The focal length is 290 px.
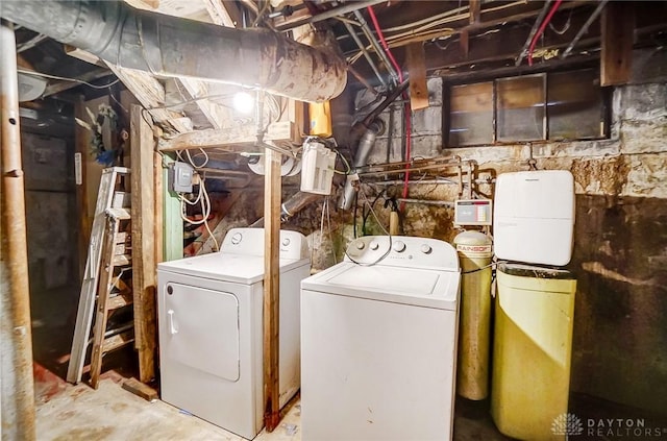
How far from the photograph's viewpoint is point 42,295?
3.65m

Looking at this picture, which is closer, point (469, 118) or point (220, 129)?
point (220, 129)

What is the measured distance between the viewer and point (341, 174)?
8.24 feet

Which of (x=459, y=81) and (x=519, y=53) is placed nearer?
(x=519, y=53)

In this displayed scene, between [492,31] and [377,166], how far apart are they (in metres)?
1.20

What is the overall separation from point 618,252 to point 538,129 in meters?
1.03

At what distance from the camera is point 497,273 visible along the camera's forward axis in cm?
187

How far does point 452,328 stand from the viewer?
1292 millimetres

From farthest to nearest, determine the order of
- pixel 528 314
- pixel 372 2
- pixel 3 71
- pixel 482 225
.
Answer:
pixel 482 225 > pixel 528 314 > pixel 372 2 > pixel 3 71

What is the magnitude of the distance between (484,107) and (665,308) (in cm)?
184

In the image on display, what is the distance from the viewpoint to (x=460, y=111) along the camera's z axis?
2424mm

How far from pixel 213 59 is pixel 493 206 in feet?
6.71

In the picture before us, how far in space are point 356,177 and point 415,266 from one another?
0.92 m

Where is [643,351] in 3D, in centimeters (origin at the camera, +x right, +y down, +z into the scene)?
(212, 90, 196)

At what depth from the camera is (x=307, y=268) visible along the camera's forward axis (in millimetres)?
2357

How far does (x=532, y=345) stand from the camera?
1.70 meters

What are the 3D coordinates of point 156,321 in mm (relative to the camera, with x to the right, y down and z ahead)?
(-1414, 809, 2301)

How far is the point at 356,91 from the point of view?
8.74ft

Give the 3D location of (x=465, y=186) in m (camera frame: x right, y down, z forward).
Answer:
(1.04, -0.27, 2.28)

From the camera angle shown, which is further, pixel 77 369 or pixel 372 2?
pixel 77 369

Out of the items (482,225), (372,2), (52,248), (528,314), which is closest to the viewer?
(372,2)

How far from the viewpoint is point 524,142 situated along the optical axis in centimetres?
217

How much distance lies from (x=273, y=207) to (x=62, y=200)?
3.82 meters
